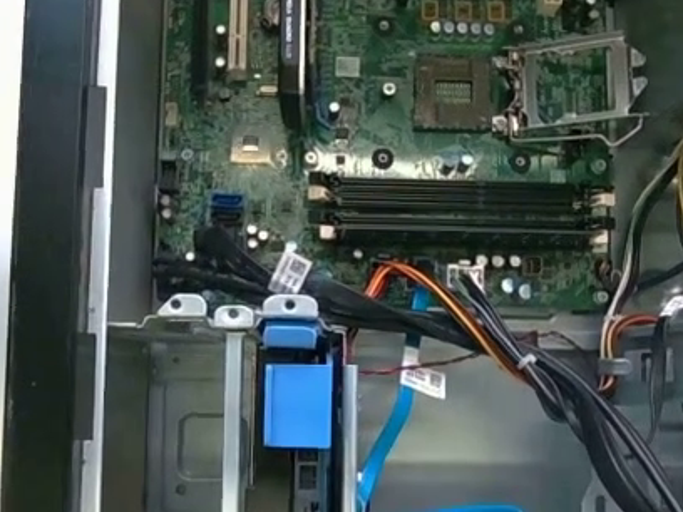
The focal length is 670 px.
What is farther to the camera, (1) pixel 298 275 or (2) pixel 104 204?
(1) pixel 298 275

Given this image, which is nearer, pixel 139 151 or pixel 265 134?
pixel 139 151

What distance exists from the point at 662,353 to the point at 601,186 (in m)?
0.108

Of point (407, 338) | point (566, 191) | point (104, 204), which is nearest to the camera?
point (104, 204)

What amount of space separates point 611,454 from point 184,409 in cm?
21.7

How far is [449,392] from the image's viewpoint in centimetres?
36.7

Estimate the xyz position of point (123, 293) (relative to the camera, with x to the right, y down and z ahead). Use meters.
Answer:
(-0.092, 0.016, 0.277)

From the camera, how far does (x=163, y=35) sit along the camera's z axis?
1.227 feet

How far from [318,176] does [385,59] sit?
3.29 inches

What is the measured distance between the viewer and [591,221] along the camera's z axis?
0.351 m

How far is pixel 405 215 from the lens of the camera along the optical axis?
35.7cm

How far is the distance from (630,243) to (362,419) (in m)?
0.173

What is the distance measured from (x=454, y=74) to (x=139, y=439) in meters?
0.258

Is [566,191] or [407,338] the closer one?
[407,338]

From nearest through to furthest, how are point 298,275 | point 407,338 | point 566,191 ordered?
point 298,275 → point 407,338 → point 566,191

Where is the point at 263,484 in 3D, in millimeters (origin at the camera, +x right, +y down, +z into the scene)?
(-25, 73, 207)

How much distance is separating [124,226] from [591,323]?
9.83 inches

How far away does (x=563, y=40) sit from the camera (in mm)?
366

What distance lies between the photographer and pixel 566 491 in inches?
14.12

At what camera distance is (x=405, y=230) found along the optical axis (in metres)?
0.330

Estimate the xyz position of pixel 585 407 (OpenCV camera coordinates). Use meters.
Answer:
(0.103, 0.064, 0.277)

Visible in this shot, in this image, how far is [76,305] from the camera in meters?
0.193

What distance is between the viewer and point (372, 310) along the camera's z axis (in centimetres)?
28.8
